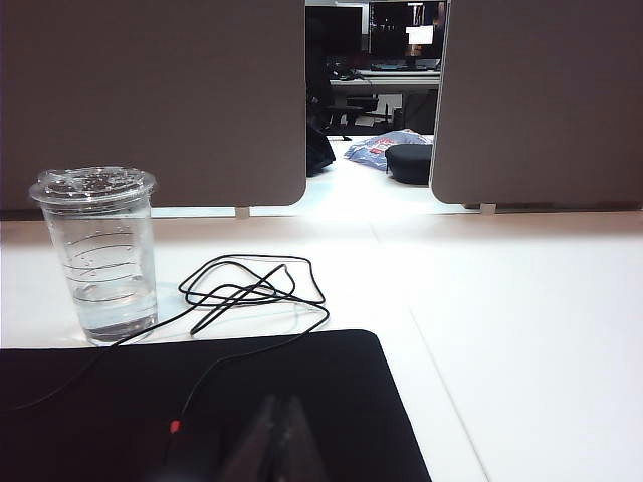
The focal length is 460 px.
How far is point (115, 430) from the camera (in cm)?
31.7
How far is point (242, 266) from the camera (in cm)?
57.2
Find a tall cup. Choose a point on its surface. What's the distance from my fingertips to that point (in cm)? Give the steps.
Where the fingertips would meet: at (284, 417), depth: about 9.6 cm
Tall cup: at (94, 206), depth: about 35.6 cm
Forward = object depth - fingertip depth = 35.6 - 9.6 = 26.0 cm
Right of the fingertips: about -17.1 cm
Down from the fingertips: about -6.3 cm
Straight-line distance = sqrt(forward^2 + right^2 + down^2) = sqrt(26.0^2 + (-17.1)^2 + (-6.3)^2) = 31.8 cm
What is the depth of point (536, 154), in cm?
71.5
